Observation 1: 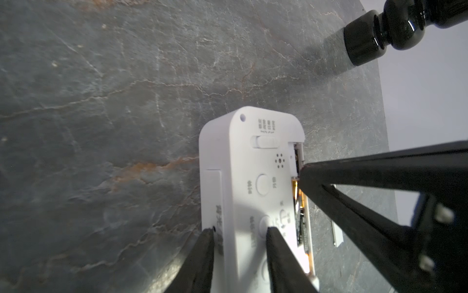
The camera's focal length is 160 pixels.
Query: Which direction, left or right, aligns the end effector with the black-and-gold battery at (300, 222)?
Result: Right.
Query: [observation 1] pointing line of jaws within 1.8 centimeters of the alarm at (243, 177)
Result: No.
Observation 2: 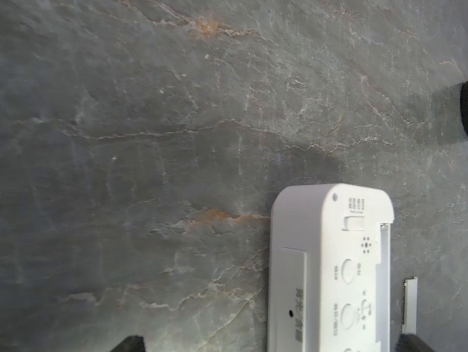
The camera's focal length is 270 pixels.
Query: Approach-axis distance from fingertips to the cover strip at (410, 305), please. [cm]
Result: Roughly 14.6 centimeters.
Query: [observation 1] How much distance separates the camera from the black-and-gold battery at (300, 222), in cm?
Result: Roughly 12.0 centimeters.
